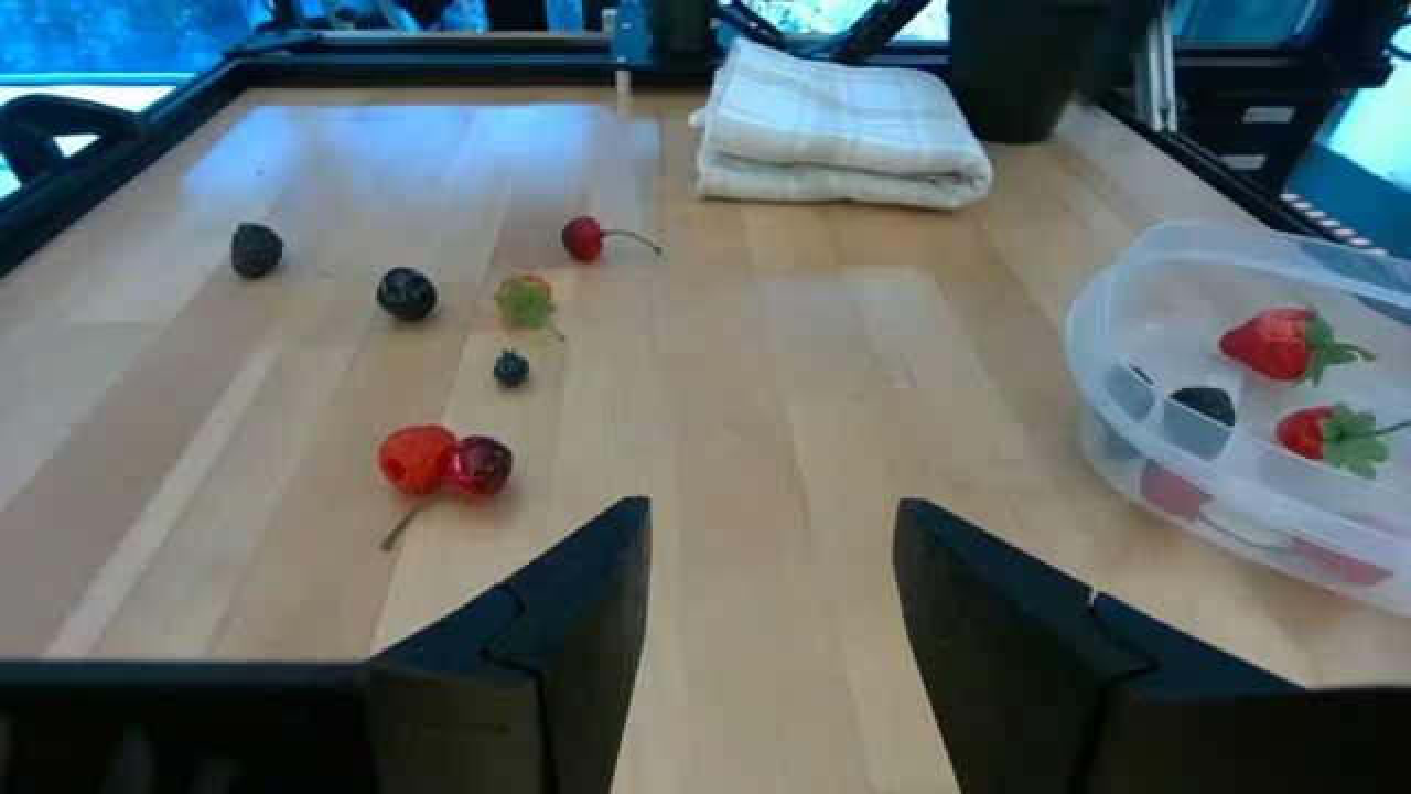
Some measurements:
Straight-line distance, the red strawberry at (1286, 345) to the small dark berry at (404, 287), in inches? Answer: 15 inches
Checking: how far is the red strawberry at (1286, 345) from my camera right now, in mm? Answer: 302 millimeters
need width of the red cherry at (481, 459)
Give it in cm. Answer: 2 centimeters
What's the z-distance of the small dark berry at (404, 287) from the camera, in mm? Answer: 325 millimeters
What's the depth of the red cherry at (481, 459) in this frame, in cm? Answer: 25 centimeters
